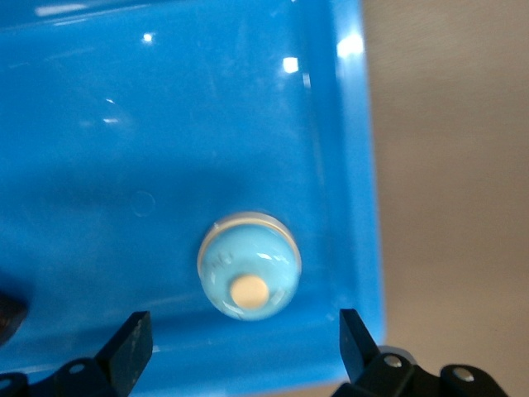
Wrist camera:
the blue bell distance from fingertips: 3 cm
